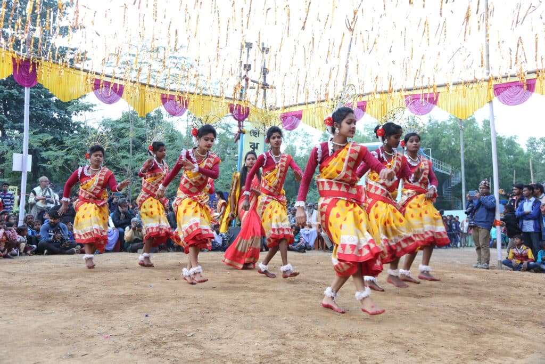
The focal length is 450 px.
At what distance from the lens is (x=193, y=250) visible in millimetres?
5203

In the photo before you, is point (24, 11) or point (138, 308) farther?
point (24, 11)

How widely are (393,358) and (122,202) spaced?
962cm

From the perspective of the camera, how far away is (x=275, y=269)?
7.07 m

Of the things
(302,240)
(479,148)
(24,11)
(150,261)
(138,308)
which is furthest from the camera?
(479,148)

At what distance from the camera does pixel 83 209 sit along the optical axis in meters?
6.61

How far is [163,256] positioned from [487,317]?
276 inches

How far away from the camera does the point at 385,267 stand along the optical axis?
25.9 feet

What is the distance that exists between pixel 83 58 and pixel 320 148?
8.12 m

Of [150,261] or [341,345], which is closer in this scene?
[341,345]

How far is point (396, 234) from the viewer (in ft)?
17.1

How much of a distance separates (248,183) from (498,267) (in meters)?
5.46

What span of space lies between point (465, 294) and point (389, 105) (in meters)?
7.08

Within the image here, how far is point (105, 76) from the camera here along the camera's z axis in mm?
11164

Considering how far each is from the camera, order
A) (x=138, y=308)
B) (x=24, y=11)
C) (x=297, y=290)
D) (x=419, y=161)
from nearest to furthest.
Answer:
(x=138, y=308) → (x=297, y=290) → (x=419, y=161) → (x=24, y=11)

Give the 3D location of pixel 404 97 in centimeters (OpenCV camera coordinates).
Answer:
(323, -206, 1088)

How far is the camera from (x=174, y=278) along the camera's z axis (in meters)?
5.75

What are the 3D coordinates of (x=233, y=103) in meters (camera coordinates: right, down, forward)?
(-1.16, -2.34, 13.23)

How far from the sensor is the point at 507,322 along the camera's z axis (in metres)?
3.75

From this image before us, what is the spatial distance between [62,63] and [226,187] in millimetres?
20015

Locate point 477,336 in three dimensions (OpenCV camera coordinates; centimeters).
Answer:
(151, 113, 328)

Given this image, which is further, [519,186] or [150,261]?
[519,186]

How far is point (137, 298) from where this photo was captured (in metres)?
4.36
